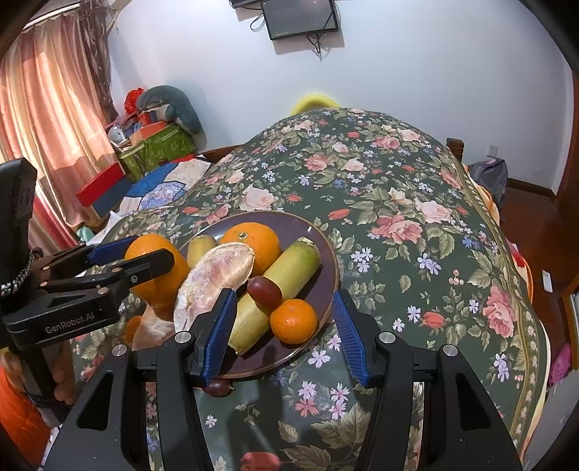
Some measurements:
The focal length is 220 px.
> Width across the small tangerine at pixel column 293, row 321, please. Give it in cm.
3.4 cm
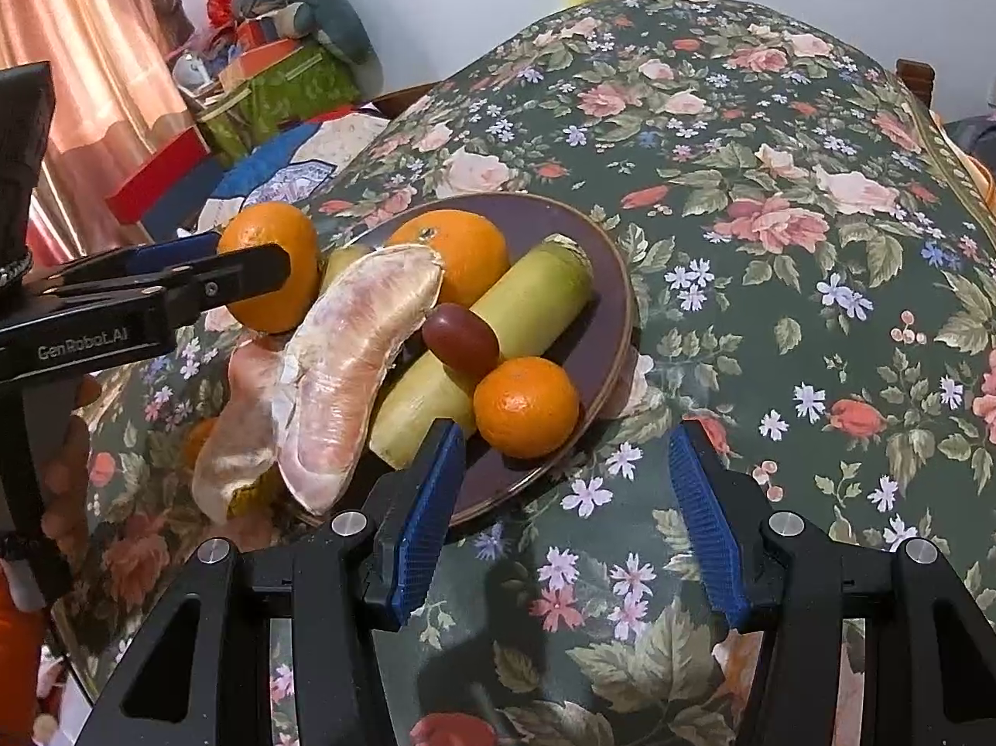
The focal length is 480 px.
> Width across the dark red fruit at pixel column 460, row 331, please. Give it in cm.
2.6 cm
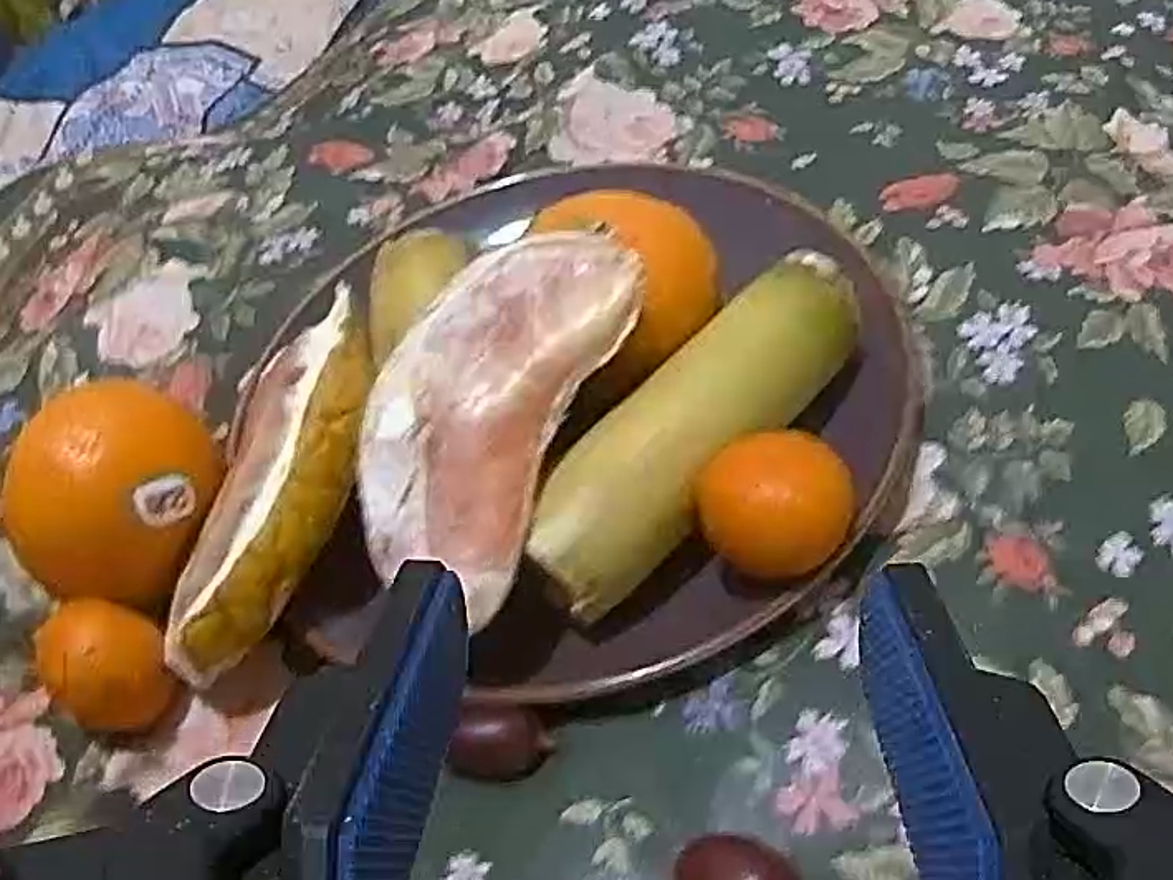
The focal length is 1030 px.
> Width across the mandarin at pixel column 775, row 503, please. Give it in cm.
3.5 cm
